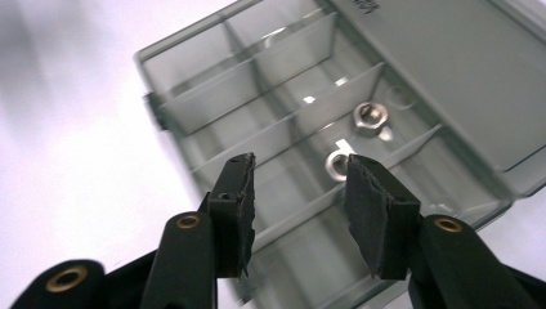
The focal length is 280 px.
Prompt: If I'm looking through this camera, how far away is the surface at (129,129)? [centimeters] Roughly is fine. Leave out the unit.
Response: 22

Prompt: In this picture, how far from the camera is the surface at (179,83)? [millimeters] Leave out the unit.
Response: 223

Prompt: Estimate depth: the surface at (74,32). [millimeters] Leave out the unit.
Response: 270

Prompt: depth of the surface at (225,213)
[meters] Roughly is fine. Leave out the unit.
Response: 0.07

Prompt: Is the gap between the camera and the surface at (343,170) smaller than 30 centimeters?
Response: Yes

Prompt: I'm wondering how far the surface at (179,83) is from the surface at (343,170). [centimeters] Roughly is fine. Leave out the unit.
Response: 14

